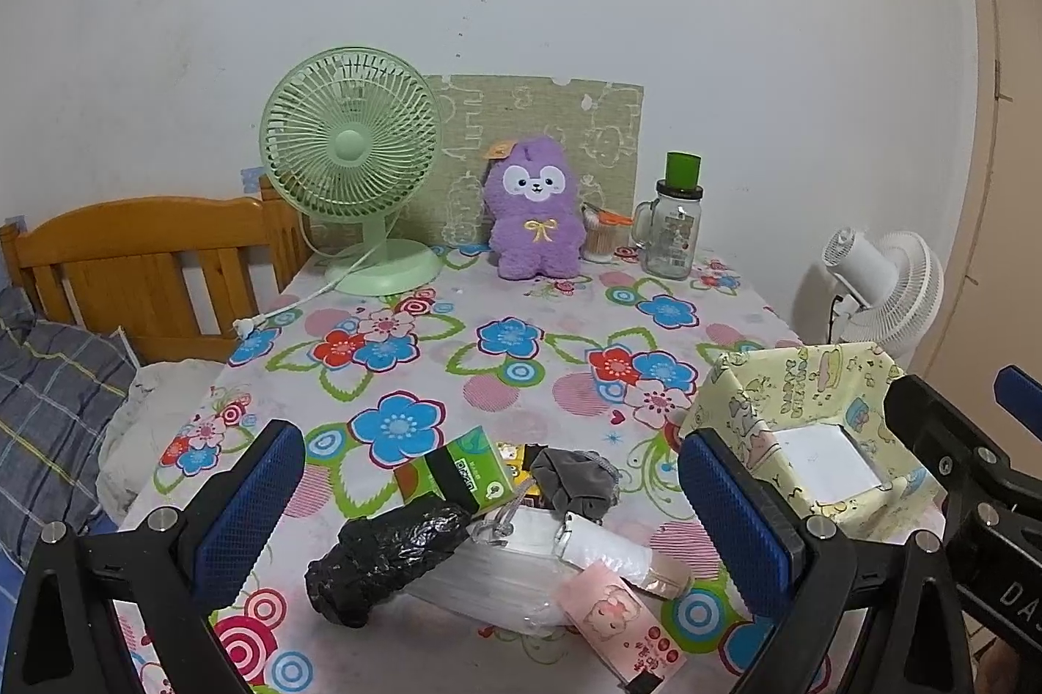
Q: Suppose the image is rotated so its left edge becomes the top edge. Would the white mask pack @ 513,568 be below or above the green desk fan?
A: Below.
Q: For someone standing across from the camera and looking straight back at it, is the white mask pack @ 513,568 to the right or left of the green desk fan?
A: Left.
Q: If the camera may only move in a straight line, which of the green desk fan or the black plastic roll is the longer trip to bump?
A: The green desk fan.
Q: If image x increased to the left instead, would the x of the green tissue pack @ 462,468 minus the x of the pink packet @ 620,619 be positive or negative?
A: Positive.
